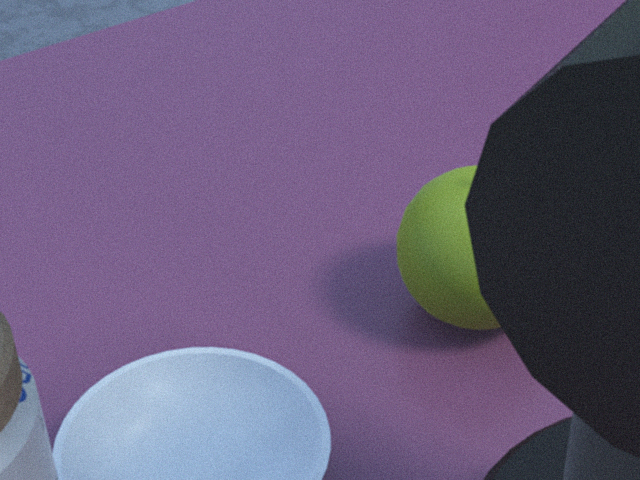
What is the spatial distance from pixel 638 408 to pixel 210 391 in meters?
0.217

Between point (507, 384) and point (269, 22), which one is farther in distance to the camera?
point (269, 22)

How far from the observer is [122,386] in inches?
17.30

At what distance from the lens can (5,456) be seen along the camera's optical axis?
0.279 meters

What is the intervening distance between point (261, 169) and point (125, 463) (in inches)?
7.32

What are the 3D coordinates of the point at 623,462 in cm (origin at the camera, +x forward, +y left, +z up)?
(29.9, -7.3, -5.4)

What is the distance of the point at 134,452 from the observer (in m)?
0.435

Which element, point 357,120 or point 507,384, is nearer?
point 507,384

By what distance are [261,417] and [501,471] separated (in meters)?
0.095

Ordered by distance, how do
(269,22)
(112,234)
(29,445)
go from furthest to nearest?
(269,22)
(112,234)
(29,445)

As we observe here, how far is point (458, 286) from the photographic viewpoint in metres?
0.453

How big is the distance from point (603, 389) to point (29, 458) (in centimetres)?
13.1

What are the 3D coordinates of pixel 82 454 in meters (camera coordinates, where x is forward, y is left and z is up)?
(0.422, 0.081, -0.073)

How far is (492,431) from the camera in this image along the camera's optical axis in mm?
445

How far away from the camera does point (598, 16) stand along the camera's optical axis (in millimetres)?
679

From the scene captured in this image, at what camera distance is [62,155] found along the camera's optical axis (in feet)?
1.930

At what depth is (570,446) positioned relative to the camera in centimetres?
33.3

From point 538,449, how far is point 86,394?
156mm

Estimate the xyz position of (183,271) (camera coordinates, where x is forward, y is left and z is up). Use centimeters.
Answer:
(51.9, 5.7, -1.3)

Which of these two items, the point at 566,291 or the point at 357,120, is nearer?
the point at 566,291

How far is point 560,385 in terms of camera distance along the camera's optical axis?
270mm

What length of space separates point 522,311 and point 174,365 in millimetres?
207

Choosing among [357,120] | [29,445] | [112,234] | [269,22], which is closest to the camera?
[29,445]
